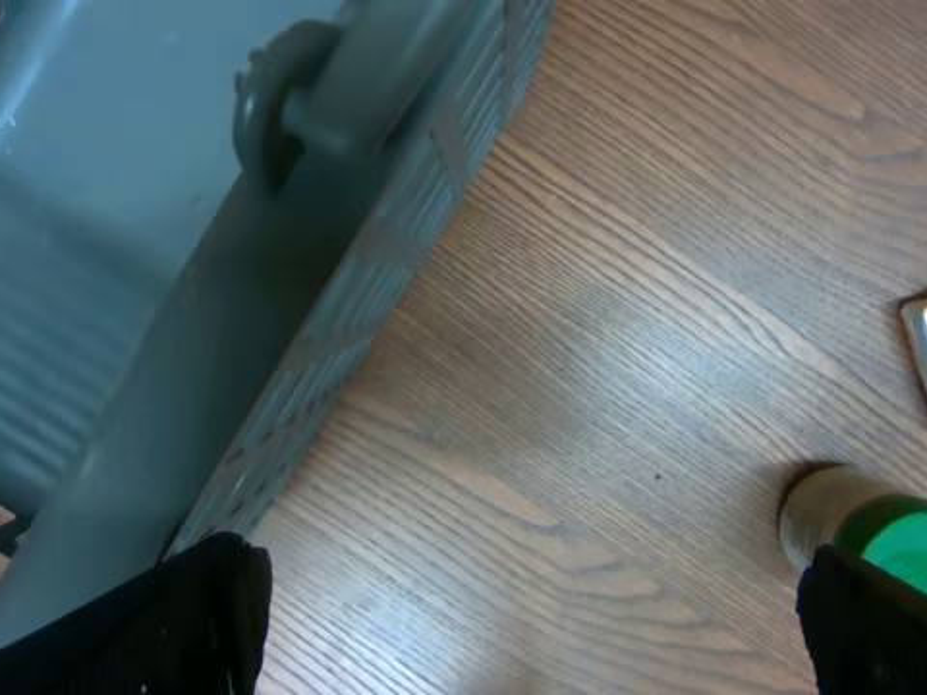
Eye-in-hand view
The approach-axis offset between the TCP and the green-lidded jar at pixel 844,510 is 160 mm.
In this image, the green-lidded jar at pixel 844,510 sits on the gripper's right.
